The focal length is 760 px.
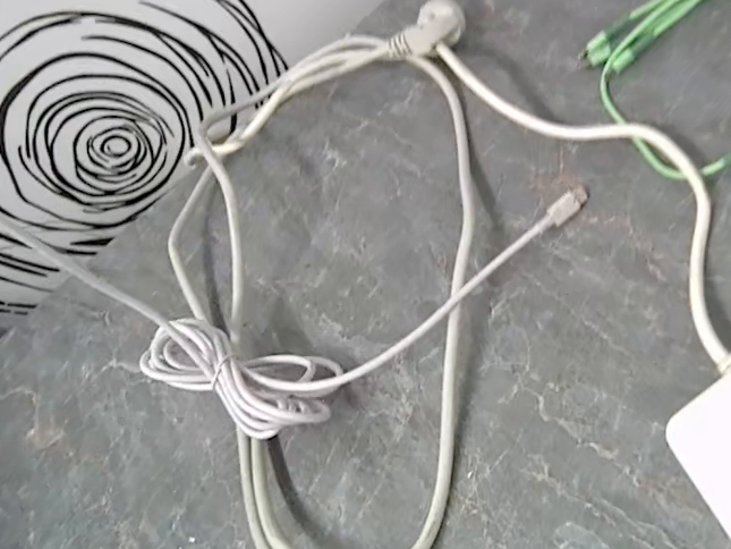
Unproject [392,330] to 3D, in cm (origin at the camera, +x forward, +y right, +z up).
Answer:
(43.5, 1.9, -2.8)

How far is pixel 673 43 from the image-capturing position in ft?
1.349

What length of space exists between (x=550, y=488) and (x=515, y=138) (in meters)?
0.200

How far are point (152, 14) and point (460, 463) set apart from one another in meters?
0.428

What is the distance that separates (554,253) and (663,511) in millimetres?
138

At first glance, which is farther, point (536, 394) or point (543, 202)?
point (543, 202)

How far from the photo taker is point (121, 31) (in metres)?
0.629

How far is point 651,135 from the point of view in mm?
375

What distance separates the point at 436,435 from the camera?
0.385m

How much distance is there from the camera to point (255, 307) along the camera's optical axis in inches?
20.01

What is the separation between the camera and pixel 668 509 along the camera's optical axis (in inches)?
11.91

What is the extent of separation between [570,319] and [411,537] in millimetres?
120

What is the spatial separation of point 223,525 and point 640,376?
0.232 meters

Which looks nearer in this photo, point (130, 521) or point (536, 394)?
point (536, 394)

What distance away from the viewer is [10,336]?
650mm

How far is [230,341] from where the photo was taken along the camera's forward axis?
0.499m

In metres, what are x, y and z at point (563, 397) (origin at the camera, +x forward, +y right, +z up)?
(0.353, 0.095, -0.054)

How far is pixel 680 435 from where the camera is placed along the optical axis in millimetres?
283

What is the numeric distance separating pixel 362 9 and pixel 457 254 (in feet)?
1.071

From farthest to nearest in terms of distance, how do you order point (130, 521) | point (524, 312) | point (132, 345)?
point (132, 345), point (130, 521), point (524, 312)

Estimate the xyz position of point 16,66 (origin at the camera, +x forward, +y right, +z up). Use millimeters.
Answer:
(620, -244, 146)

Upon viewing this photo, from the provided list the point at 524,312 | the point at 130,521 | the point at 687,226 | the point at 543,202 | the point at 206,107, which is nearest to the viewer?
the point at 687,226
